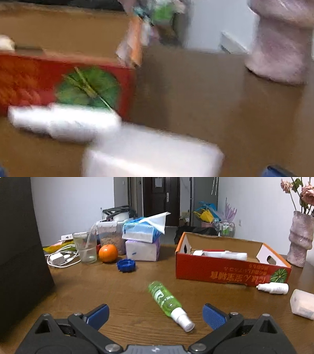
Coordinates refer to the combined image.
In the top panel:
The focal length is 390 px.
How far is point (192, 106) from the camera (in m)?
0.454
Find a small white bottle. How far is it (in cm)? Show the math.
Position in the image: (64, 122)
Endpoints: (63, 140), (66, 104)
Apparent span = √((66 - 63)² + (140 - 104)²) = 36 px
Actual span ≈ 3.2 cm
Distance from the camera = focal length · actual span / apparent span = 390 · 3.2 / 36 = 34.7 cm
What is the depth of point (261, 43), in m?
0.586
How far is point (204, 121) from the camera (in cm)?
42.0
